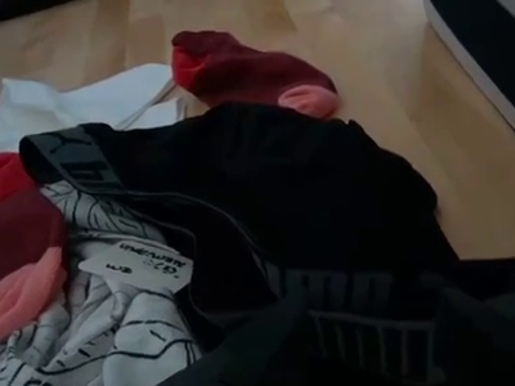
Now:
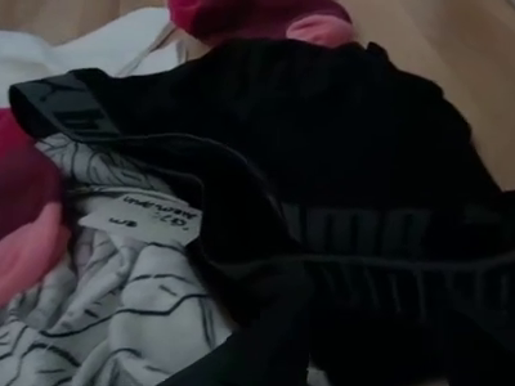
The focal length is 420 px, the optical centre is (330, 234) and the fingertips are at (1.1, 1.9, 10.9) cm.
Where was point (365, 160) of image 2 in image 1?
[339, 227]
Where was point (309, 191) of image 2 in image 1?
[290, 251]
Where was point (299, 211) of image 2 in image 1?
[279, 272]
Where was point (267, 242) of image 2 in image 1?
[249, 296]
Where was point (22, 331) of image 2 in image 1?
[20, 367]
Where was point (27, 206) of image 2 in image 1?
[29, 248]
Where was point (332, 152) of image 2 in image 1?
[312, 218]
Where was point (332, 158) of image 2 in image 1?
[311, 224]
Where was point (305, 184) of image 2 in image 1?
[286, 247]
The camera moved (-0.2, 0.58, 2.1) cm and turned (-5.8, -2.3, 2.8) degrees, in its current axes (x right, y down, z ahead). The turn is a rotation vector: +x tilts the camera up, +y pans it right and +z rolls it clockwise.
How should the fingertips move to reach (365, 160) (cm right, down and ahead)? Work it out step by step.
Match in image 1: (339, 227)
Lens distortion: small
With the camera's turn undone = (339, 227) rotated by (5.8, 2.3, -2.8) degrees = (355, 183)
Parallax in y = 183 - 160 = 23 px
Pixels from centre = 183 - 234 = -51 px
Depth = (focal length * move down - pixels from centre * move ahead) / parallax = (420 * 0.58 - (-51) * 2.1) / 23 = (243.6 - (-107.1)) / 23 = 350.7 / 23 = 15.2 cm
Right of the camera = (x - centre x) * depth / focal length = (365 - 330) * 15.2 / 420 = 1.3 cm
Down from the camera = (y - centre y) * depth / focal length = (160 - 234) * 15.2 / 420 = -2.7 cm
From the fingertips = (right, down, depth) - fingertips = (1.3, -2.7, 15.2) - (1.1, 1.9, 10.9) = (0.2, -4.6, 4.3) cm
Would closing now pinch that exact spot? no
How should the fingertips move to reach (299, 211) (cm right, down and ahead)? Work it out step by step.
Match in image 1: (279, 272)
Lens distortion: small
With the camera's turn undone = (279, 272) rotated by (5.8, 2.3, -2.8) degrees = (297, 231)
Parallax in y = 231 - 211 = 20 px
Pixels from centre = 231 - 234 = -3 px
Depth = (focal length * move down - pixels from centre * move ahead) / parallax = (420 * 0.58 - (-3) * 2.1) / 20 = (243.6 - (-6.3)) / 20 = 249.9 / 20 = 12.5 cm
Right of the camera = (x - centre x) * depth / focal length = (299 - 330) * 12.5 / 420 = -0.9 cm
Down from the camera = (y - centre y) * depth / focal length = (211 - 234) * 12.5 / 420 = -0.7 cm
From the fingertips = (right, down, depth) - fingertips = (-0.9, -0.7, 12.5) - (1.1, 1.9, 10.9) = (-2.0, -2.6, 1.6) cm
Would closing now pinch that exact spot? no
